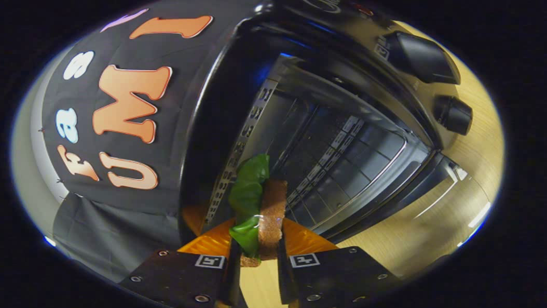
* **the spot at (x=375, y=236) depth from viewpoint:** 152 mm.
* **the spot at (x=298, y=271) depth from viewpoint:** 56 mm.
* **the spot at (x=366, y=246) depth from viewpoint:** 156 mm.
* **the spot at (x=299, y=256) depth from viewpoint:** 69 mm.
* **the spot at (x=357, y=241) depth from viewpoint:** 171 mm.
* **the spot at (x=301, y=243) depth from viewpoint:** 88 mm.
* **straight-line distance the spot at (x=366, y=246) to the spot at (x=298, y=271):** 161 mm.
